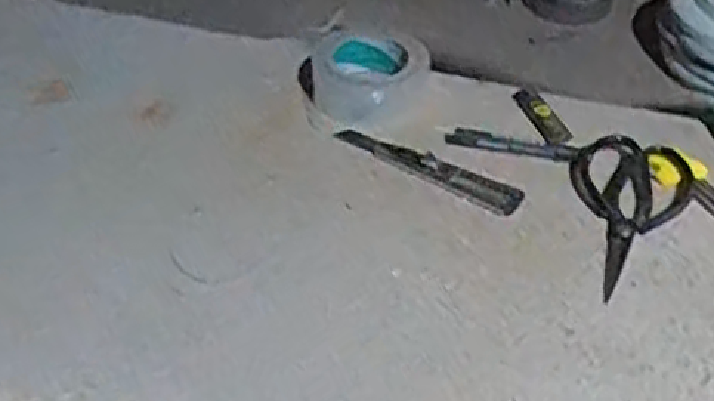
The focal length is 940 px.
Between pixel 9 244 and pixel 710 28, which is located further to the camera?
pixel 710 28

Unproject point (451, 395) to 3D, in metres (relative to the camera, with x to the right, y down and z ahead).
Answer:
(0.070, 0.143, 0.691)

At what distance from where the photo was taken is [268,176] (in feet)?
2.857

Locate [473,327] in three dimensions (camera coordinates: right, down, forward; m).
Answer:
(0.092, 0.100, 0.738)

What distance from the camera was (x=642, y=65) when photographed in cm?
279.9

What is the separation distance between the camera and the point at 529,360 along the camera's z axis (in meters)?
0.709

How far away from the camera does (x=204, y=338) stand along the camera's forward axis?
0.788m

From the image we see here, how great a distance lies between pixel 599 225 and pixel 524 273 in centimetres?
8.2

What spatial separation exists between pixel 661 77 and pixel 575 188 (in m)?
2.128

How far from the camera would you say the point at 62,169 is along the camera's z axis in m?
1.128

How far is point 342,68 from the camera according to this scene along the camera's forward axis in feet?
3.042

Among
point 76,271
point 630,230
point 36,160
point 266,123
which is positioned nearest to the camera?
point 630,230

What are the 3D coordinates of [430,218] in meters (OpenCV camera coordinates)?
(0.065, 0.016, 0.826)

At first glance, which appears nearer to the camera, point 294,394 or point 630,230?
point 294,394

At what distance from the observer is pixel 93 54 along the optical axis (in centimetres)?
110.1

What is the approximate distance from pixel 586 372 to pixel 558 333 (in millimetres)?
41

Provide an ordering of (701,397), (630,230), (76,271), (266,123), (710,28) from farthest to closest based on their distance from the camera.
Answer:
(710,28), (76,271), (266,123), (630,230), (701,397)

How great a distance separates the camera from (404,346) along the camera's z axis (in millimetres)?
730

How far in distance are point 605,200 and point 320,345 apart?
0.948ft

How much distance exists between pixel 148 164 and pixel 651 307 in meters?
0.583

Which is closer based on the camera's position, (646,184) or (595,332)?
(595,332)

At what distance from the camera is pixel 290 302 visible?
30.81 inches

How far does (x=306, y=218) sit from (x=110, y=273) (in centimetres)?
41.0
